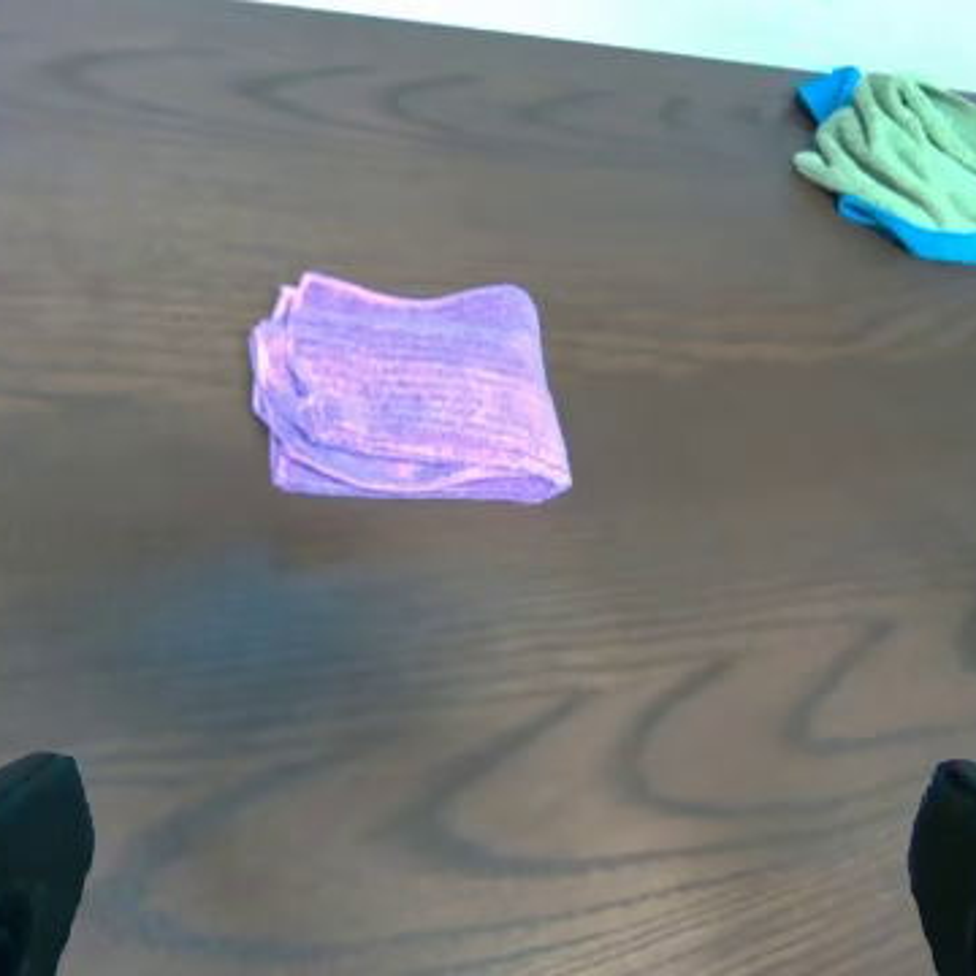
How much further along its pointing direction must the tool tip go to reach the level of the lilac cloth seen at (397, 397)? 314 mm
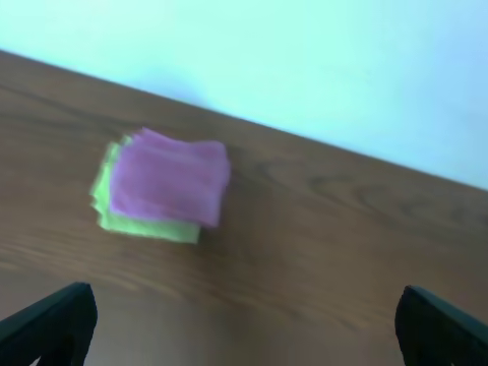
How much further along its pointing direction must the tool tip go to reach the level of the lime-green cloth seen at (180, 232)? 327 mm
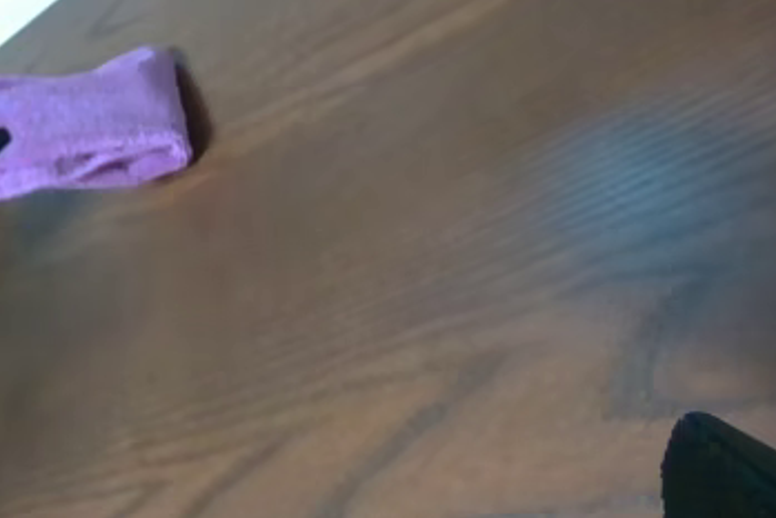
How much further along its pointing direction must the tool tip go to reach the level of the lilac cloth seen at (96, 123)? 378 mm
